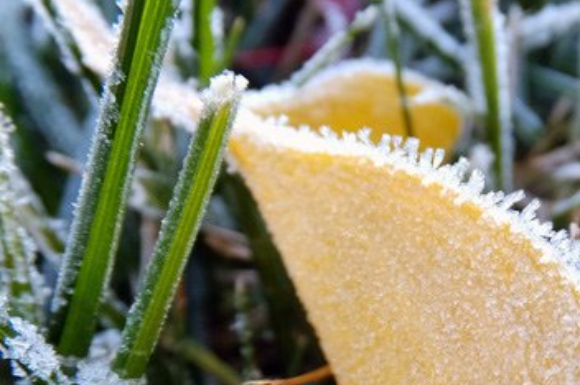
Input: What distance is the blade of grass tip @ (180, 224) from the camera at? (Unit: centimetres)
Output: Approx. 13.5 centimetres.
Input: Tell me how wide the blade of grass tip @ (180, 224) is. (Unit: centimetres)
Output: Approx. 0.3 centimetres.
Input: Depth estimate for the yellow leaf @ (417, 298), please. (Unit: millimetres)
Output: Approx. 139 millimetres.
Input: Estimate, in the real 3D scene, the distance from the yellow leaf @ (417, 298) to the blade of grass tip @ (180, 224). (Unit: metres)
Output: Approx. 0.024 metres.
